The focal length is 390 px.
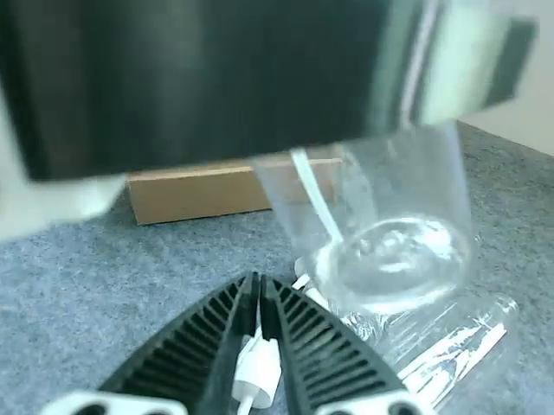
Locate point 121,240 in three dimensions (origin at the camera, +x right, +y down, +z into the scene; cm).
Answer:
(-10.9, 2.2, 25.9)

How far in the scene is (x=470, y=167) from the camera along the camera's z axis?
36.6cm

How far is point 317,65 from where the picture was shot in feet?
0.30

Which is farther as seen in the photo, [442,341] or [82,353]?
[442,341]

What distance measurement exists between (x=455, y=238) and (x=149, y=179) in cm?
22.1

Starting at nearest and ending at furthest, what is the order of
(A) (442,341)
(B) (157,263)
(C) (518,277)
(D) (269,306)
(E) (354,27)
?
(E) (354,27), (D) (269,306), (A) (442,341), (B) (157,263), (C) (518,277)

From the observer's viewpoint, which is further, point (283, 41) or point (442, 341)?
point (442, 341)

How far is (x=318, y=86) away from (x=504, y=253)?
0.828ft

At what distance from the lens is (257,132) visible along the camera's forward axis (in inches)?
3.80

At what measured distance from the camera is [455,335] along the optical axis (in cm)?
23.0

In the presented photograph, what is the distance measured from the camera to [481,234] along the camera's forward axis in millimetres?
298

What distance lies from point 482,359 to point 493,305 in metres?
0.04

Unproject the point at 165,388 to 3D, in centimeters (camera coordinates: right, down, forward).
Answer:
(-2.5, 3.7, 8.1)

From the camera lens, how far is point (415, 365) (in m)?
0.21

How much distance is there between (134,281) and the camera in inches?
9.32

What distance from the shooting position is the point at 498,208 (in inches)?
12.77

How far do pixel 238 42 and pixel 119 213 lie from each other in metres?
0.22
